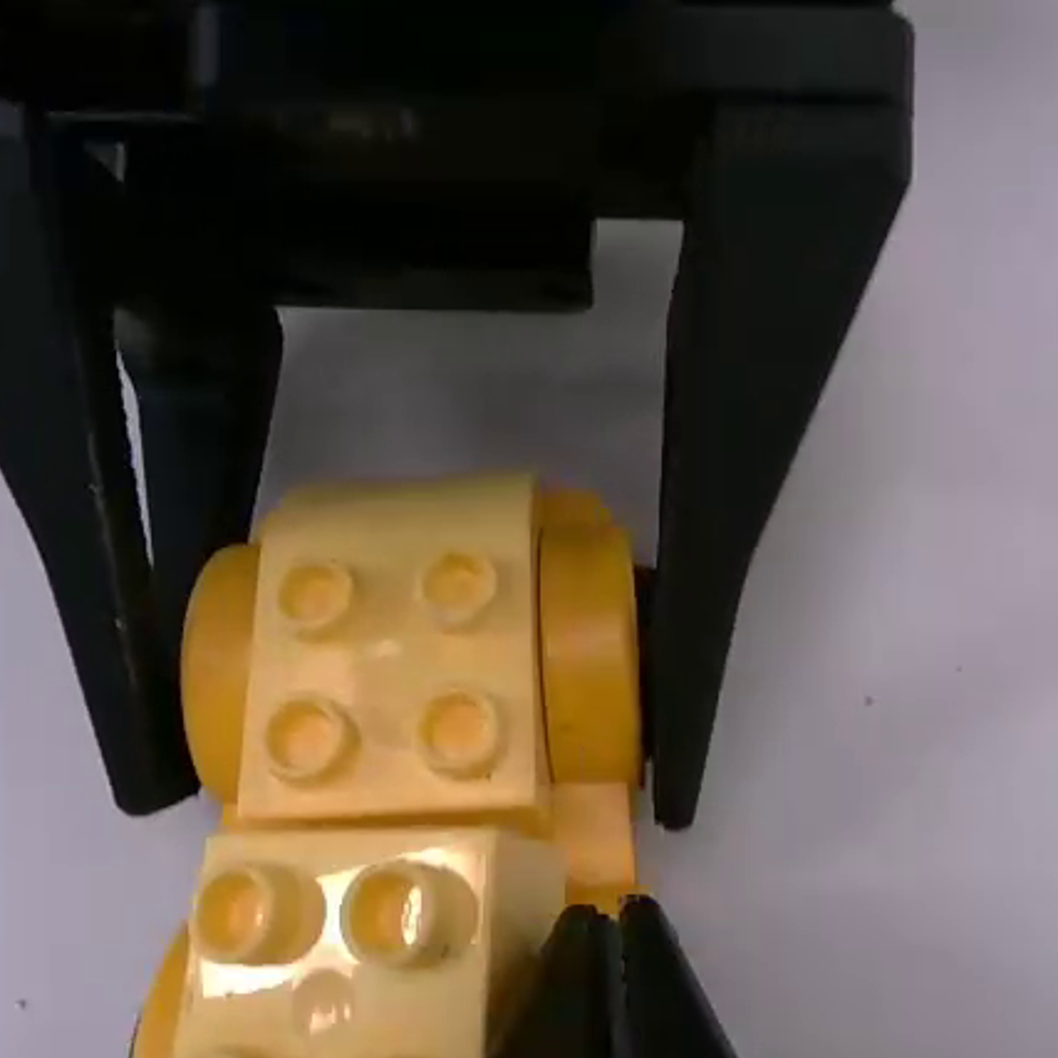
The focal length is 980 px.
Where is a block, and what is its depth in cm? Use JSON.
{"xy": [392, 680], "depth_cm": 10.4}
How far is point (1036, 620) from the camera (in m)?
0.15
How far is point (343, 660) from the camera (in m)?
0.10
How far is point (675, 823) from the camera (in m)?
0.12
